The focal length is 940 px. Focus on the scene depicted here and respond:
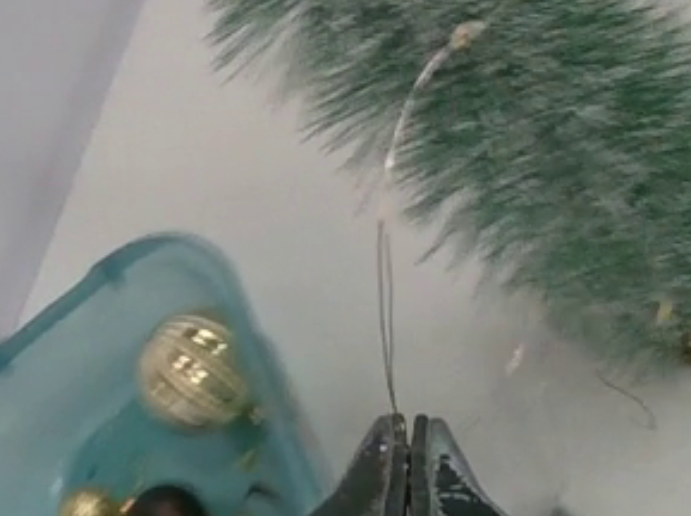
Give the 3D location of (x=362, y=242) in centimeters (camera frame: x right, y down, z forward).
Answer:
(1.1, -0.9, 59.2)

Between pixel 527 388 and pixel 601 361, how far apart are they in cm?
4.2

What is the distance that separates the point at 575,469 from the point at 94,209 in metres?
0.45

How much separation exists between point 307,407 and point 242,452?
0.05 m

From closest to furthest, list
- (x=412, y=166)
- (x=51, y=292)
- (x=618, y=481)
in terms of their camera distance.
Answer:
(x=412, y=166)
(x=618, y=481)
(x=51, y=292)

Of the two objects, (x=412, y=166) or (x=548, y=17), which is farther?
(x=412, y=166)

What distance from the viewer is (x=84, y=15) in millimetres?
811

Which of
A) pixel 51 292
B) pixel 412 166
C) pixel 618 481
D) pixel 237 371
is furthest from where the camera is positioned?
pixel 51 292

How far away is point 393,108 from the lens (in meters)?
0.28

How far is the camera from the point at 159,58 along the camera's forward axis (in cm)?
78.4

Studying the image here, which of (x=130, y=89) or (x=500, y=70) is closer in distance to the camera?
(x=500, y=70)

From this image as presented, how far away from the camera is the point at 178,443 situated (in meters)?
0.60

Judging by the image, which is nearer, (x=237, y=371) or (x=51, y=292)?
(x=237, y=371)

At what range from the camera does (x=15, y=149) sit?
765 mm

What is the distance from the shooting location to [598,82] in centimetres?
27.3

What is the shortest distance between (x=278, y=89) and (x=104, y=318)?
212 mm

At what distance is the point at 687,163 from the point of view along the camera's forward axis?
0.30m

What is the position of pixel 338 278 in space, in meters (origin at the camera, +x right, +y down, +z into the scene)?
(-0.004, 0.013, 0.590)

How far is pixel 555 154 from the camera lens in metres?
0.28

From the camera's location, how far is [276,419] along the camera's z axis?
471 millimetres

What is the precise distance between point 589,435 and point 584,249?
16.6 centimetres

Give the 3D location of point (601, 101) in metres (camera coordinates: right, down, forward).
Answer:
(0.076, -0.046, 0.276)

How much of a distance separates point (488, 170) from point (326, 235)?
1.064ft
